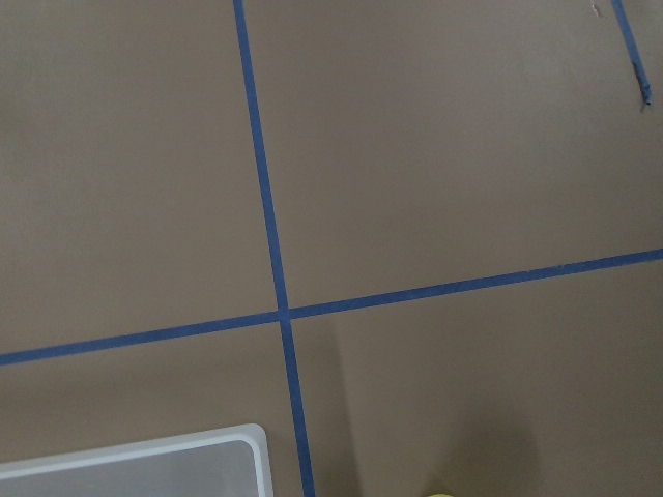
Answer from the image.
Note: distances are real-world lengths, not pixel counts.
Going straight from point x=485, y=301 to point x=160, y=81 covers 0.374 meters.
The direct distance between point x=140, y=50 and point x=163, y=374 works out to 0.311 meters.
Measured in 3D, the distance from point x=559, y=113 to point x=558, y=390 is 0.266 meters.
The distance from the camera to point x=160, y=81 comes out to 0.466 meters.
Point x=559, y=113 sits 0.474 meters from the camera.
Looking through the camera, point x=140, y=50 is about 0.470 meters away.
